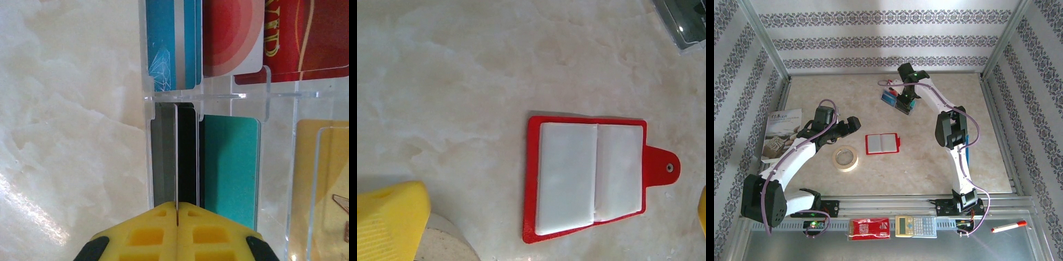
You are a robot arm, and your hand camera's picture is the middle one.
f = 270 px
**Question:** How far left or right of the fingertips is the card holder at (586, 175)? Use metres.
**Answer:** 0.022 m right

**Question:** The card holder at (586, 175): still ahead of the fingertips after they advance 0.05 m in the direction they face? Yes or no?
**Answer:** yes

